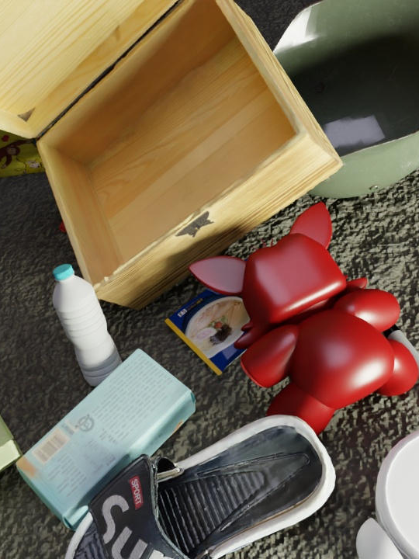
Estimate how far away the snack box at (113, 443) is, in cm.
69.8
